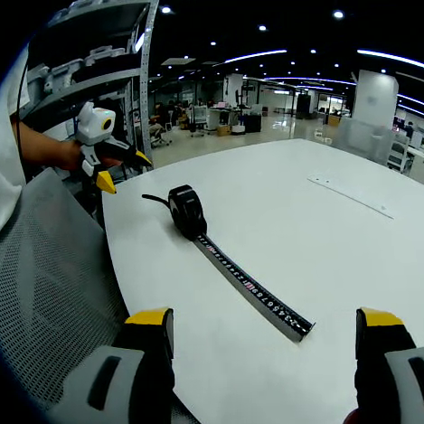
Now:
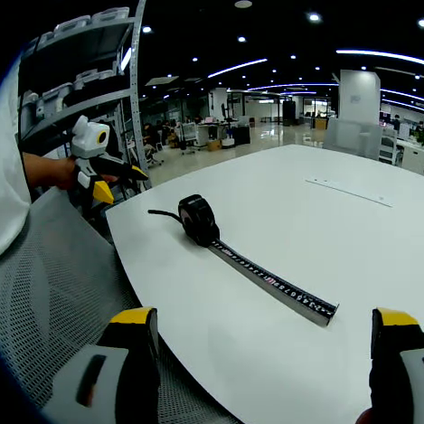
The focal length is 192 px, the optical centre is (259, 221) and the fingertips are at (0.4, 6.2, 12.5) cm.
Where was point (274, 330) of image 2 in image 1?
[245, 339]
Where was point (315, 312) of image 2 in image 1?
[290, 327]
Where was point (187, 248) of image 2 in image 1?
[173, 239]
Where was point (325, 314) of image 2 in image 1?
[299, 330]
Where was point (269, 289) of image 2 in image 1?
[247, 295]
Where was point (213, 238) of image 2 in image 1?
[200, 232]
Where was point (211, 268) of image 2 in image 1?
[193, 264]
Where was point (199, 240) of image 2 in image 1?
[185, 232]
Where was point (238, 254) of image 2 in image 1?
[221, 252]
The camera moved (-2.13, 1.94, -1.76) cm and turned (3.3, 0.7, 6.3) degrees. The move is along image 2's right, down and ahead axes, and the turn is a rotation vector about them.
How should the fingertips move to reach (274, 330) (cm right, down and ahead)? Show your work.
Same point in image 1: (245, 339)
Lens distortion: too large to triangulate
Estimated depth ≈ 21.0 cm
Right of the camera ≈ 1.8 cm
Down from the camera ≈ 13.5 cm
From the fingertips = (right, down, depth) - fingertips = (1.8, 13.5, 21.0) - (0.4, 6.2, 12.5) = (1.4, 7.3, 8.5) cm
If I closed now, would that point be between the fingertips? no
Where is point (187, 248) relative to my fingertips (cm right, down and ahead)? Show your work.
Same point in image 1: (173, 239)
Lens distortion: too large to triangulate
Estimated depth ≈ 34.9 cm
Right of the camera ≈ -13.8 cm
Down from the camera ≈ 5.2 cm
From the fingertips = (right, down, depth) - fingertips = (-13.8, 5.2, 34.9) - (0.4, 6.2, 12.5) = (-14.2, -1.0, 22.4) cm
If I closed now, would that point be between the fingertips? no
